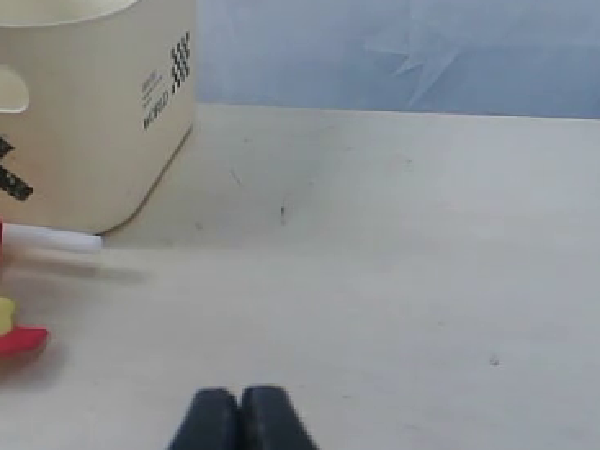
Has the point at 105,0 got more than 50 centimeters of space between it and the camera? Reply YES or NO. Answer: YES.
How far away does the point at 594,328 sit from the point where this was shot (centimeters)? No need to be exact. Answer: Around 44 centimeters.
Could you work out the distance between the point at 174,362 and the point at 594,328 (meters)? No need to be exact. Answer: Around 0.22 meters.
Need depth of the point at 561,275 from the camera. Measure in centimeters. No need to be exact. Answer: Around 48 centimeters.
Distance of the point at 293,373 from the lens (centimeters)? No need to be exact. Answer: Around 40 centimeters.
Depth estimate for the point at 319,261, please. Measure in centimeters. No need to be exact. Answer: Around 49 centimeters.
